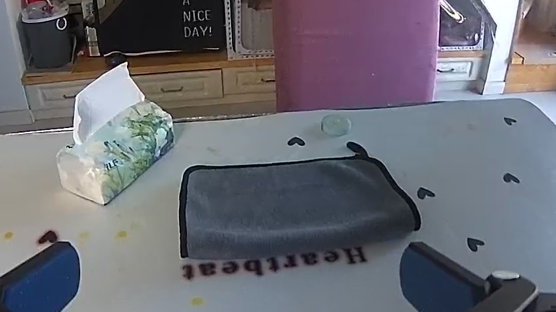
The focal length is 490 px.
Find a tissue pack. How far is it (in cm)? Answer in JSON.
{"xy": [116, 153], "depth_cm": 64.9}
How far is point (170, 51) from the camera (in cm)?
230.1
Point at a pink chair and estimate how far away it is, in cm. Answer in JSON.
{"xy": [355, 37], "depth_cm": 198.0}
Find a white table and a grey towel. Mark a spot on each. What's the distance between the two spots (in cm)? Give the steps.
White table: pixel (534, 178), depth ≈ 66.4 cm
Grey towel: pixel (293, 207), depth ≈ 62.7 cm
Difference across the image ≈ 39.7 cm
Depth difference = 66.4 − 62.7 = 3.7 cm
Total distance = √(difference across the image² + depth difference²) = √(39.7² + 3.7²) = 39.9 cm
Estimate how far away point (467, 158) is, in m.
0.719
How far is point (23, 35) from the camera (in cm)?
219.4
